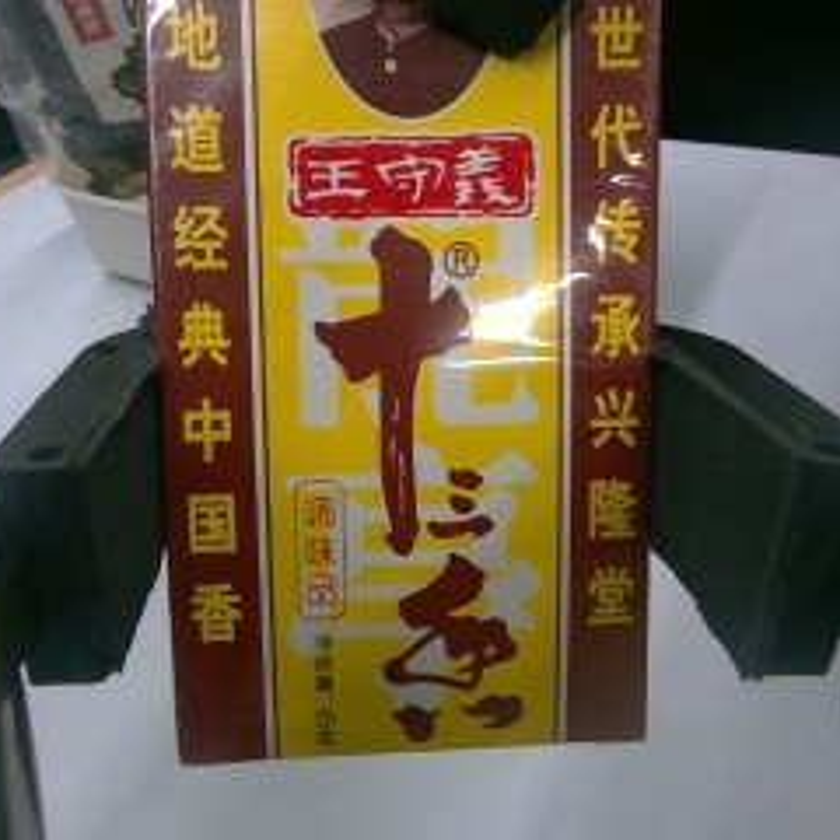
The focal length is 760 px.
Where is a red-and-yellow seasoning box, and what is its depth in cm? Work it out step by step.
Position in the image: (404, 180)
Edge pixels: (166, 381), (649, 381)
Apparent size = 649 − 166 = 483 px
True size ≈ 5.4 cm
Distance from the camera = focal length × true size / apparent size = 760 × 5.4 / 483 = 8.5 cm
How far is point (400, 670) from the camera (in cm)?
8.7
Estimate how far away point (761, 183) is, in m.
0.367
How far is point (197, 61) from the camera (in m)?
0.082
